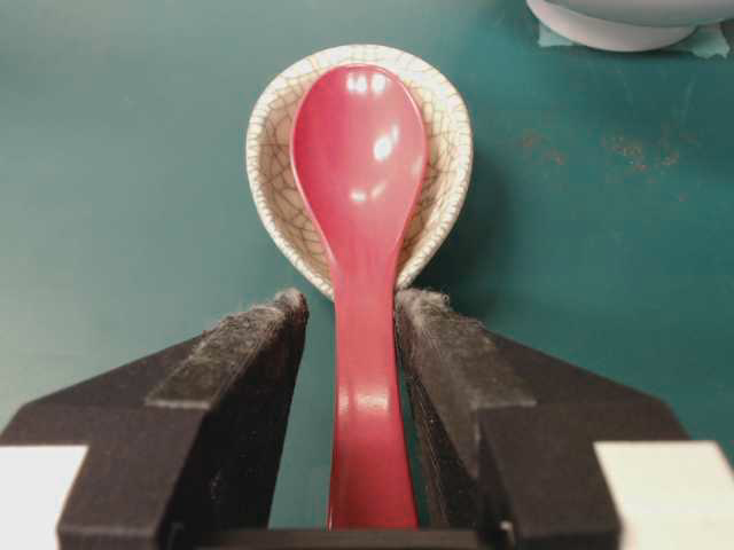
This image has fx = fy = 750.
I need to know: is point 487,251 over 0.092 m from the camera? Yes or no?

yes

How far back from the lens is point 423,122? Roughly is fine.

0.22 m

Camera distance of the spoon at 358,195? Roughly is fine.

0.20 m

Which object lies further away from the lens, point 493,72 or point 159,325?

point 493,72

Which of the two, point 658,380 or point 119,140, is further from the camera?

point 119,140

